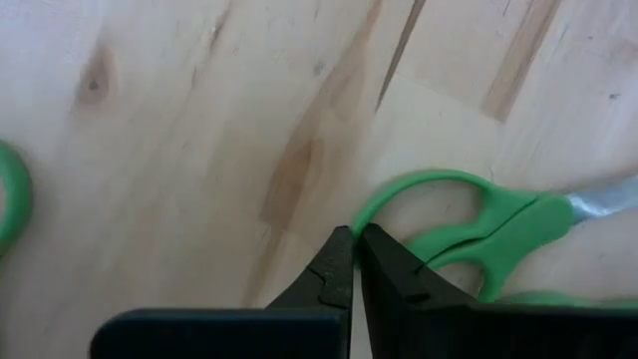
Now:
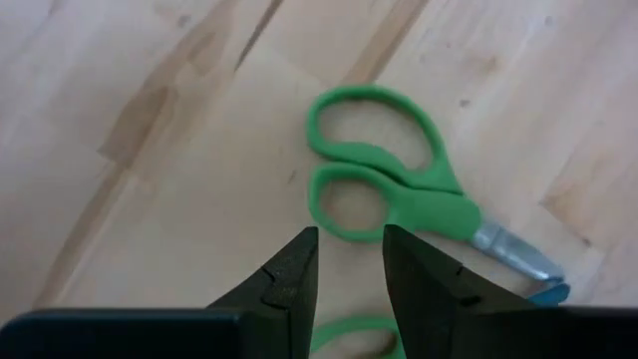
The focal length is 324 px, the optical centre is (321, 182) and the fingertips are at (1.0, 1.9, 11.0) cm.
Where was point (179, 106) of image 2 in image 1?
[327, 156]
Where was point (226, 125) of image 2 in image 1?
[377, 167]
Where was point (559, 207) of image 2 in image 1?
out of view
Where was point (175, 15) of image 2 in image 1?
[310, 65]
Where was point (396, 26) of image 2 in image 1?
[533, 24]
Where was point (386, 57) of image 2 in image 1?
[526, 61]
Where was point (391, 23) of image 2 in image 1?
[529, 25]
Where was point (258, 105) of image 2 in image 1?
[405, 140]
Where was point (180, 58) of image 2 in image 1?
[322, 106]
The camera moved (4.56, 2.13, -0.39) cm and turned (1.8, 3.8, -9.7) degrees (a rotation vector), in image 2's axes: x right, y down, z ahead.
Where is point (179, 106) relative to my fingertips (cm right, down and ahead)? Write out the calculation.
Same point in image 1: (327, 156)
Lens distortion: small
Corrected for the turn = (327, 156) rotated by (-1.8, -3.8, 9.7) degrees = (309, 166)
Parallax in x = 309 - 179 = 130 px
Pixels from centre = 309 - 321 = -12 px
Depth = (focal length * move right - pixels from centre * move ahead) / parallax = (324 * 4.56 - (-12) * (-0.39)) / 130 = (1477.44 - 4.68) / 130 = 1472.76 / 130 = 11.3 cm
Right of the camera = (x - centre x) * depth / focal length = (179 - 321) * 11.3 / 324 = -5.0 cm
Down from the camera = (y - centre y) * depth / focal length = (106 - 182) * 11.3 / 324 = -2.7 cm
Offset = (right, down, depth) - fingertips = (-5.0, -2.7, 11.3) - (1.0, 1.9, 11.0) = (-6.0, -4.6, 0.3) cm
Would the fingertips close on that exact spot? no
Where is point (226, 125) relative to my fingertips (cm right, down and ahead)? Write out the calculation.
Same point in image 1: (377, 167)
Lens distortion: small
Corrected for the turn = (377, 167) rotated by (-1.8, -3.8, 9.7) degrees = (356, 185)
Parallax in x = 356 - 226 = 130 px
Pixels from centre = 356 - 321 = 35 px
Depth = (focal length * move right - pixels from centre * move ahead) / parallax = (324 * 4.56 - 35 * (-0.39)) / 130 = (1477.44 - (-13.65)) / 130 = 1491.09 / 130 = 11.5 cm
Right of the camera = (x - centre x) * depth / focal length = (226 - 321) * 11.5 / 324 = -3.4 cm
Down from the camera = (y - centre y) * depth / focal length = (125 - 182) * 11.5 / 324 = -2.0 cm
Offset = (right, down, depth) - fingertips = (-3.4, -2.0, 11.5) - (1.0, 1.9, 11.0) = (-4.4, -3.9, 0.5) cm
Would the fingertips close on that exact spot? no
